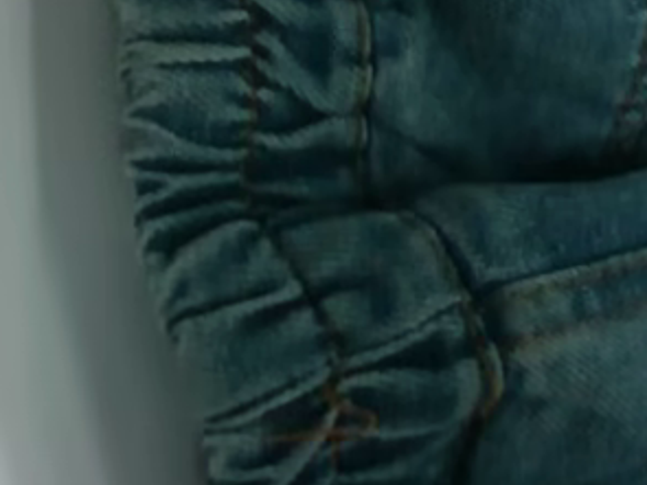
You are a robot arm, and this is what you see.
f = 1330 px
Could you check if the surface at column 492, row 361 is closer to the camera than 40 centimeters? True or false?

true

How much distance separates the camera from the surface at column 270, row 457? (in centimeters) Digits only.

19.1

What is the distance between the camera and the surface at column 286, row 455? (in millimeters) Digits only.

192

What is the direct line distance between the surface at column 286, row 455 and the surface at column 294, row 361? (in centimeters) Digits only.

1.4

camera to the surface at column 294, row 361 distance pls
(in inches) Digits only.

7.6

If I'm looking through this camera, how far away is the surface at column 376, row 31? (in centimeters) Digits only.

21.2

